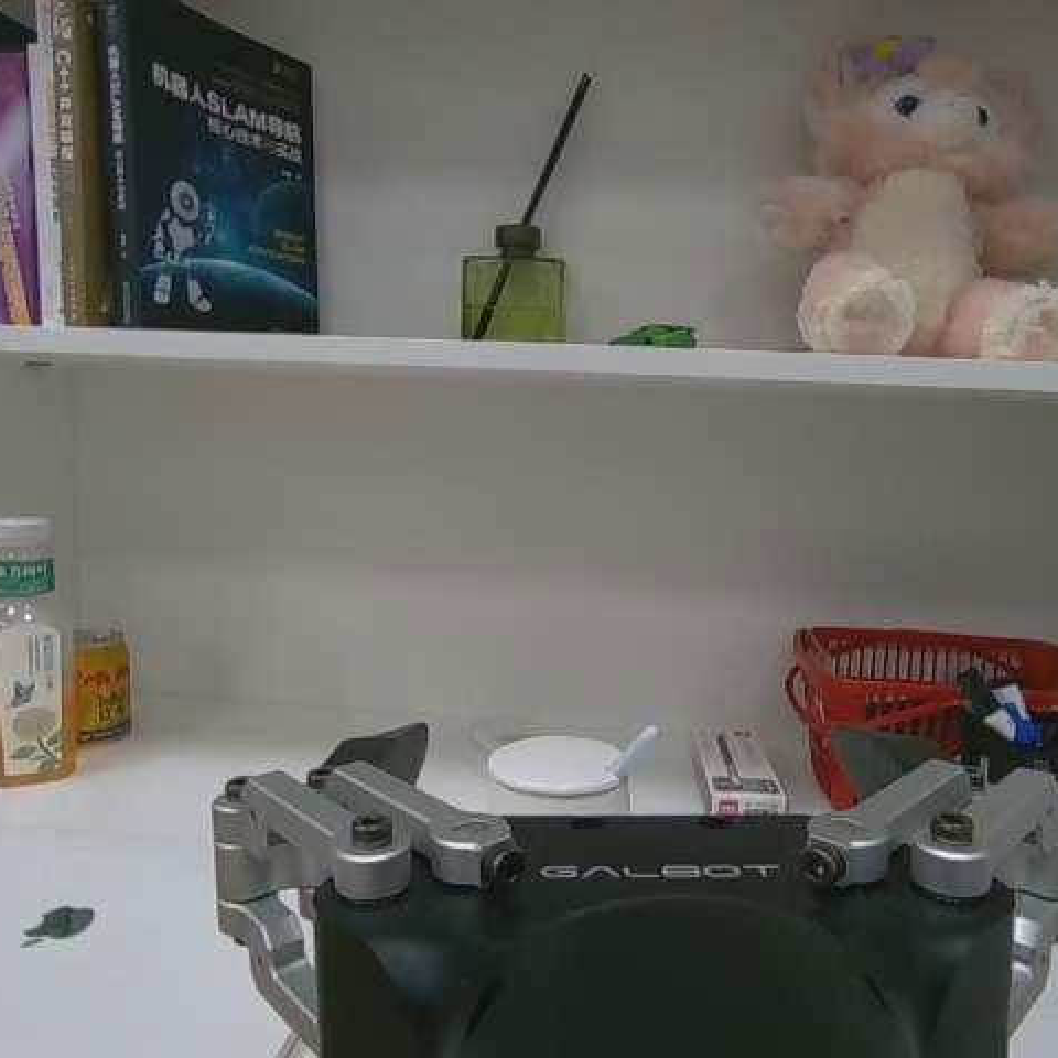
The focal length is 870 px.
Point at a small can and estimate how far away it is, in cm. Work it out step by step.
Location: (102, 651)
Edges: (100, 628), (106, 738)
Apparent size = sqrt((106 - 100)^2 + (738 - 628)^2) = 110 px
Physical size: about 9.6 cm
Distance from the camera = focal length * physical size / apparent size = 870 * 9.6 / 110 = 75.9 cm
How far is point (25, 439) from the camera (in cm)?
79.3
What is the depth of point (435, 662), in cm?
85.4
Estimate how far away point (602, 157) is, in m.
0.776
